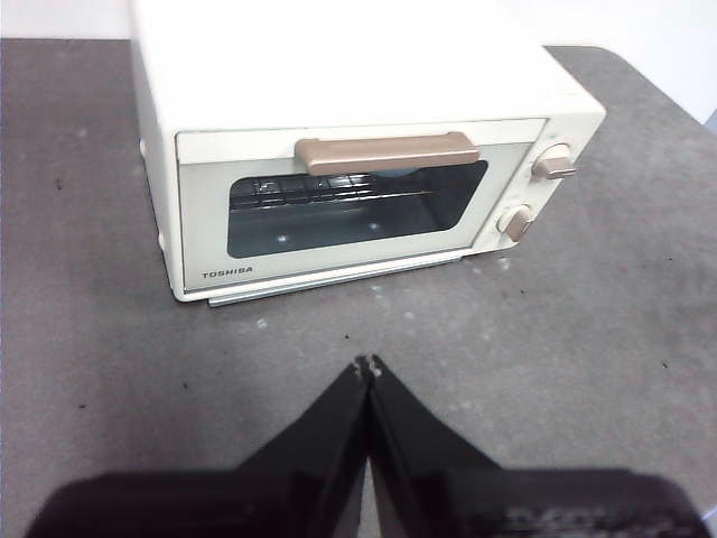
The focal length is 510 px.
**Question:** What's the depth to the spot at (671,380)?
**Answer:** about 0.537 m

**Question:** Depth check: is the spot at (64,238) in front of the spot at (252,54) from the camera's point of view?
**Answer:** no

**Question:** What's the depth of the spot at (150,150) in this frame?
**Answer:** about 0.398 m

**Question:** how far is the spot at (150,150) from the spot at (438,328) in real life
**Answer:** about 0.305 m

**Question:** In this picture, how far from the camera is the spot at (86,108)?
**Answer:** about 0.594 m

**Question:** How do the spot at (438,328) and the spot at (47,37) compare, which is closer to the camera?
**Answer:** the spot at (438,328)

